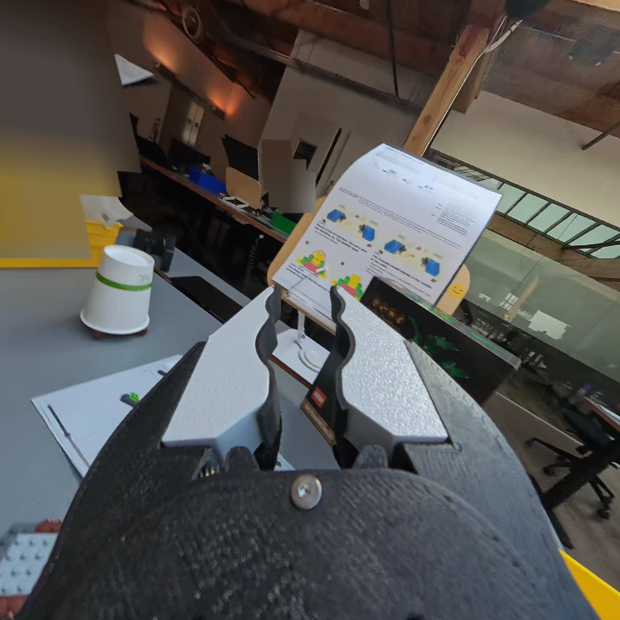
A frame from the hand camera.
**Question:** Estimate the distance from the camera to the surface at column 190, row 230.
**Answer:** 2.52 m

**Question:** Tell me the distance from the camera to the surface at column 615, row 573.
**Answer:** 1.60 m

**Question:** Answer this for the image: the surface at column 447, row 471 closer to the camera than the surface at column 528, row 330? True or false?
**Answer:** true

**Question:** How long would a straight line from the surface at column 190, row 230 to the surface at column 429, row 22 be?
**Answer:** 3.67 m

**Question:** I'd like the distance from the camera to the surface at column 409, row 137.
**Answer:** 2.44 m

